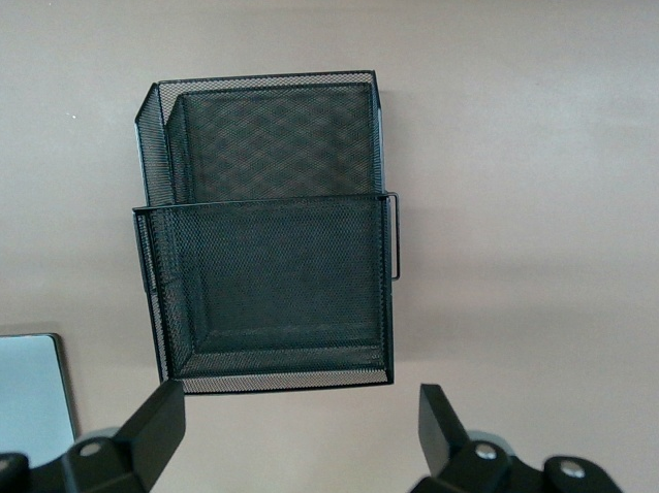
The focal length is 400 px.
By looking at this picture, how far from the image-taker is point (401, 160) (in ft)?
1.72

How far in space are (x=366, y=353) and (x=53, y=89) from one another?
1.700 feet

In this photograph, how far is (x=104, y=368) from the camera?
57.8cm

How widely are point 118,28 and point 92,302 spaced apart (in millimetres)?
364

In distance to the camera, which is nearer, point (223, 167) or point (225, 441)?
point (223, 167)

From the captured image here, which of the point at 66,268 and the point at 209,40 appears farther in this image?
the point at 66,268

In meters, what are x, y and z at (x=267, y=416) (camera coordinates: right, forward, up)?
(-0.093, 0.590, -0.252)

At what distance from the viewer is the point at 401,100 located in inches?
20.07

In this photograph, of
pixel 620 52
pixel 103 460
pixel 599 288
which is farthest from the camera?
pixel 599 288

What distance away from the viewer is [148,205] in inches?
16.09

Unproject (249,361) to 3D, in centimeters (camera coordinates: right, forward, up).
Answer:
(-9.5, 47.3, -13.7)

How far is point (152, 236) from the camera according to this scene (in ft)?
1.35

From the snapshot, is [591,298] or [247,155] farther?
[591,298]

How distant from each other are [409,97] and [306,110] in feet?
0.44

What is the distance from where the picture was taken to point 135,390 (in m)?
0.58

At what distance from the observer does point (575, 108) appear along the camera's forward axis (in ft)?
1.67

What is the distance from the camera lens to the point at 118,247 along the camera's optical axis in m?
0.55

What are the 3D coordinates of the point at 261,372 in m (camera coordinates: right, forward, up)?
(-0.074, 0.437, -0.139)

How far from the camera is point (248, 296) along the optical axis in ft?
1.81

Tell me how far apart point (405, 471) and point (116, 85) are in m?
0.68

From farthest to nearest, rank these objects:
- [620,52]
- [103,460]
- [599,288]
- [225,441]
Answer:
[225,441] → [599,288] → [620,52] → [103,460]

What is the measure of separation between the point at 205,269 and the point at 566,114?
51.8cm

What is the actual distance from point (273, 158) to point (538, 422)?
1.793 feet
